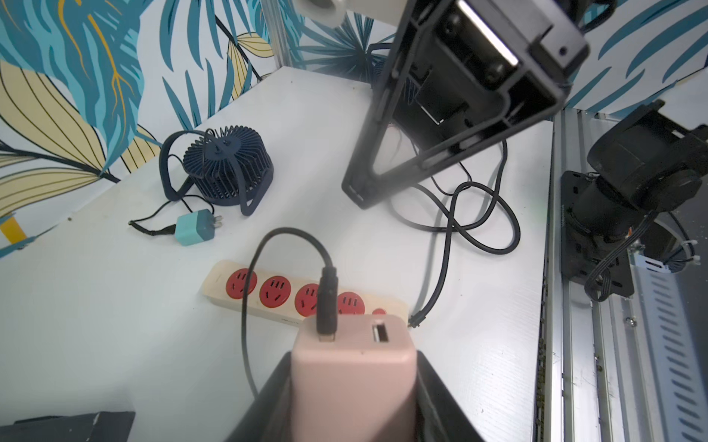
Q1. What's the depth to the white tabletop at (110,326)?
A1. 31.1 centimetres

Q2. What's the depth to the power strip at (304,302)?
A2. 28.8 centimetres

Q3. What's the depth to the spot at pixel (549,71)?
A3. 9.2 centimetres

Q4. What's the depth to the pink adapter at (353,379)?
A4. 7.3 centimetres

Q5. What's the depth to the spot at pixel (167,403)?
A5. 26.1 centimetres

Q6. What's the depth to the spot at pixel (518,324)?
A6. 29.4 centimetres

